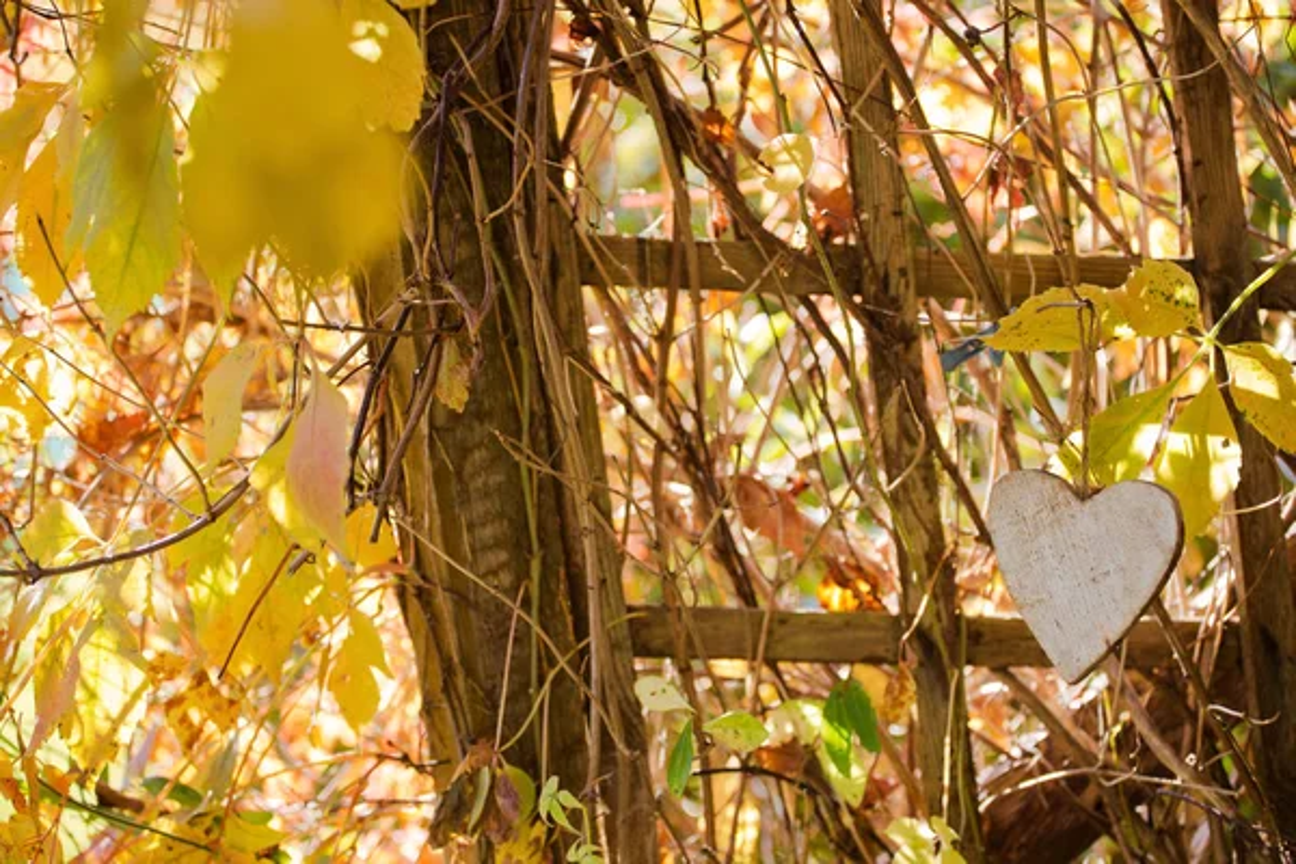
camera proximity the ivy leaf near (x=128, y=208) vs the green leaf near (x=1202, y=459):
ivy leaf
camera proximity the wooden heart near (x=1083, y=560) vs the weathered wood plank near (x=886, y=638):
wooden heart
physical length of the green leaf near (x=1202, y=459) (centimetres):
8.6
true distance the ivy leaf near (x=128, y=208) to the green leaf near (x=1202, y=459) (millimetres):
589
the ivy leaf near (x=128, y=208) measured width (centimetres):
4.4
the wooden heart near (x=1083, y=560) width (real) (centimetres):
9.1
